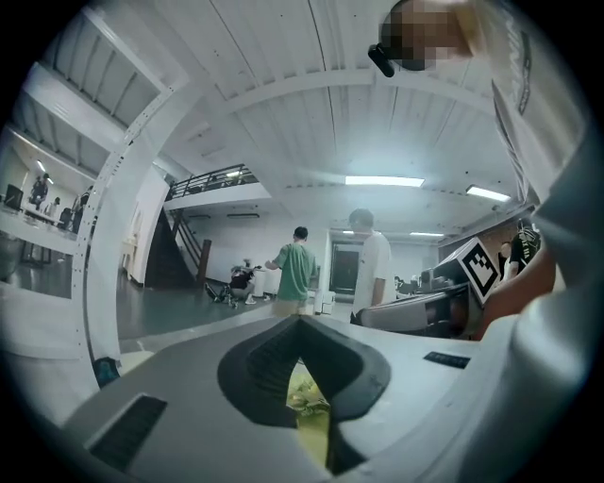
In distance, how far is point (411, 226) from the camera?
4.129 m

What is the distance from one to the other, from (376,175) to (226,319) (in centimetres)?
297.3

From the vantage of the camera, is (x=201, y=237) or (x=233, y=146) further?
(x=201, y=237)

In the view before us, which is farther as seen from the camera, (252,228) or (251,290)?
(252,228)

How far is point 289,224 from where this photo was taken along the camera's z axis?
427.8 cm

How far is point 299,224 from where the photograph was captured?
13.797 ft

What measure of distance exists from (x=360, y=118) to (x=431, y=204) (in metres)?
2.928

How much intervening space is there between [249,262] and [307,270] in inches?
116.35

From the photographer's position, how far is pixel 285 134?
5.725 ft

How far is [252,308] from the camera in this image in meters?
2.490

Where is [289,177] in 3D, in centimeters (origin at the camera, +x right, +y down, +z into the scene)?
(-25.4, -126.9, 275.5)

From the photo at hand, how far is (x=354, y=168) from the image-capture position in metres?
2.236

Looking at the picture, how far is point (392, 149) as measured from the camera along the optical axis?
5.462 ft

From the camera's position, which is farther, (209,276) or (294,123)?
(209,276)

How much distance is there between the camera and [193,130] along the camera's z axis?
4244 mm

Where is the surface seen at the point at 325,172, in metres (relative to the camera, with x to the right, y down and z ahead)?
(0.433, -1.255, 2.461)

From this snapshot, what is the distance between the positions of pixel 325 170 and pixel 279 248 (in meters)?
2.540
